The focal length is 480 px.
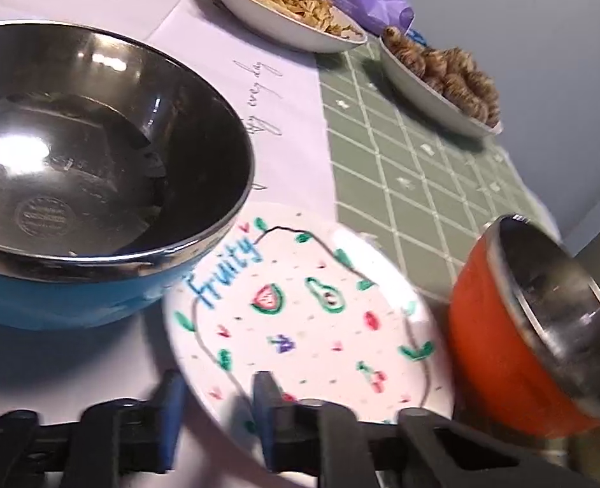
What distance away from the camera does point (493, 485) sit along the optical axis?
6.6 centimetres

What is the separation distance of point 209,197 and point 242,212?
0.084 meters

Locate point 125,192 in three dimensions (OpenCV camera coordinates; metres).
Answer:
(-0.066, -0.020, 0.172)

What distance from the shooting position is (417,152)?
0.452 metres

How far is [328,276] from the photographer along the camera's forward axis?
0.803ft

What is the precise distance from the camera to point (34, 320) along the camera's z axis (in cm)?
11.6

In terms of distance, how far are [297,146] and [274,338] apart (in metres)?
0.174

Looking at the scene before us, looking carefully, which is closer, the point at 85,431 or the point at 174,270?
the point at 85,431

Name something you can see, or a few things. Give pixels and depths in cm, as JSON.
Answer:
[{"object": "blue bowl", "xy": [56, 164], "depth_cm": 16.6}]

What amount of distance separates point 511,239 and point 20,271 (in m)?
0.248

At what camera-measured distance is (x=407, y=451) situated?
8.9cm

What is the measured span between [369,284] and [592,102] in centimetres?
120.0

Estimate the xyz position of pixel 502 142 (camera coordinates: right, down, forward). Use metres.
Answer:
(0.547, -0.271, 1.165)

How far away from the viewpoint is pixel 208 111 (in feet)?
0.575

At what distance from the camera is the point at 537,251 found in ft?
0.887

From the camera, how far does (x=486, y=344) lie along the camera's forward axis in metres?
0.213

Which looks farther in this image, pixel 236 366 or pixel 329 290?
pixel 329 290

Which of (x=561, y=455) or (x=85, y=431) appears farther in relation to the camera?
(x=561, y=455)
